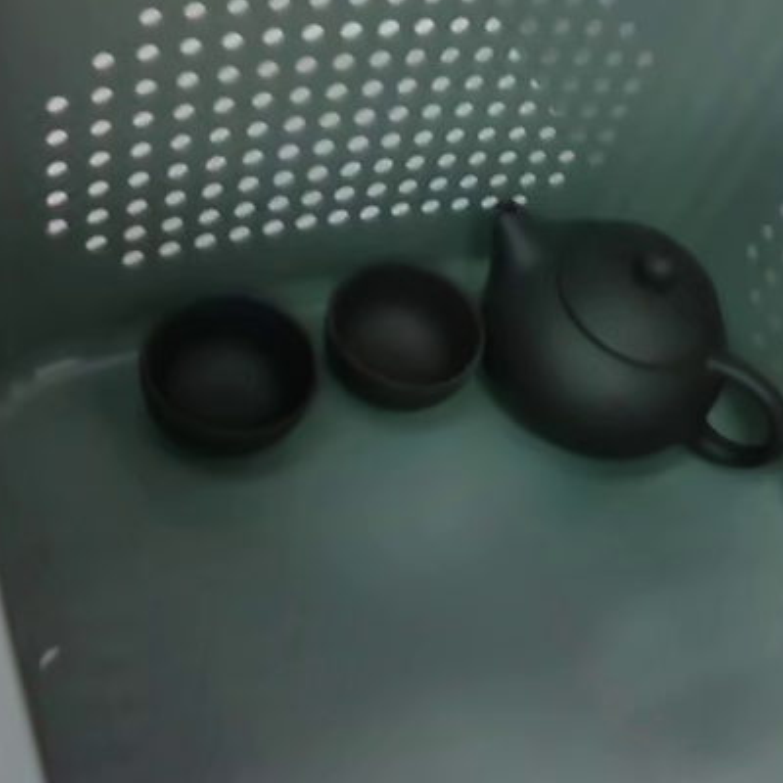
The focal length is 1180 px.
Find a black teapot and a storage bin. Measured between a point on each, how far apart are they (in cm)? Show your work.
Black teapot: pixel (609, 357), depth ≈ 34.5 cm
Storage bin: pixel (774, 69), depth ≈ 34.2 cm
Offset across the image ≈ 9.5 cm
Depth offset = 34.5 - 34.2 = 0.3 cm
Straight-line distance = √(offset across the image² + depth offset²) = √(9.5² + 0.3²) = 9.5 cm
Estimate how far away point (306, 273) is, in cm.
36.4
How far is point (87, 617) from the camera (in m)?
0.298
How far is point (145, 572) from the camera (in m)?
0.309
